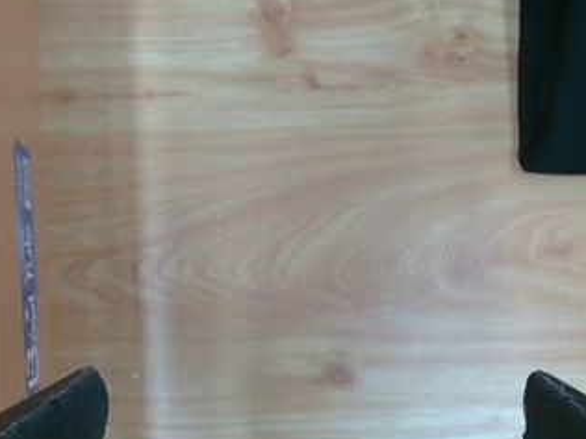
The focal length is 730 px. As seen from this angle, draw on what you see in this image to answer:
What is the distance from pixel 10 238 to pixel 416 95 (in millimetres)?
208

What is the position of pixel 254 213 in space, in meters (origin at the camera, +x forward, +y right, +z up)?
(0.346, -0.018, 0.002)

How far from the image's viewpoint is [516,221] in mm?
357

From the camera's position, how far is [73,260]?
33.5 cm

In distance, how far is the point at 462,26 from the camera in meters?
0.364

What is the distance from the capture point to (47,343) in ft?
1.081

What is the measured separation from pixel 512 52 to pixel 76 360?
0.258m

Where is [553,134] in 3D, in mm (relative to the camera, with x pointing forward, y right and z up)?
(351, 126, 41)

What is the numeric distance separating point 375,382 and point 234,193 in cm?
11.3

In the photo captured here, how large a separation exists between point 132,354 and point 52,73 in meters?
0.134

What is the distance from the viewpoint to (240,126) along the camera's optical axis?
34.9 cm

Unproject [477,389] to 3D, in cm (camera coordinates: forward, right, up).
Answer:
(34.7, 9.1, -8.4)

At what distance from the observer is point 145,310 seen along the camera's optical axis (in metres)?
0.336

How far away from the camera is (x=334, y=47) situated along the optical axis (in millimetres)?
357

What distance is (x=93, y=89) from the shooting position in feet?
1.129

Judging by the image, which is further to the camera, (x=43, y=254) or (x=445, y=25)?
(x=445, y=25)

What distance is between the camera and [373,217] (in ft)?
1.151

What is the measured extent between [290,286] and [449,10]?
0.515ft

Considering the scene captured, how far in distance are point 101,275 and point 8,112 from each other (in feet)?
0.372
